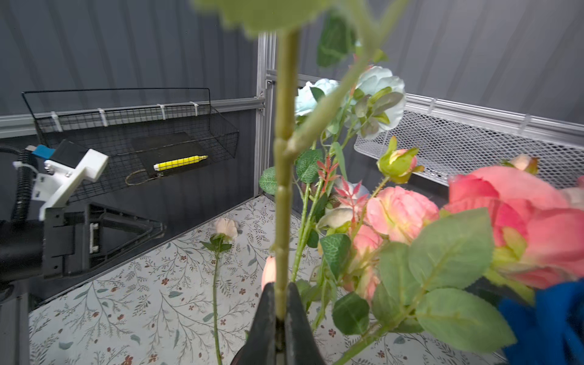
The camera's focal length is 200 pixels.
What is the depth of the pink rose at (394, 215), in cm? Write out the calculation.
True size ≈ 4.8 cm
Edges: (377, 231), (420, 194)
Apparent size = √((420 - 377)² + (231 - 194)²) = 57 px
Distance = focal length · true size / apparent size = 200 · 4.8 / 57 = 16.8 cm
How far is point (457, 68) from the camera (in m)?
0.407
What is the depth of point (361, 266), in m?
0.193
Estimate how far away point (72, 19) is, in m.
0.387
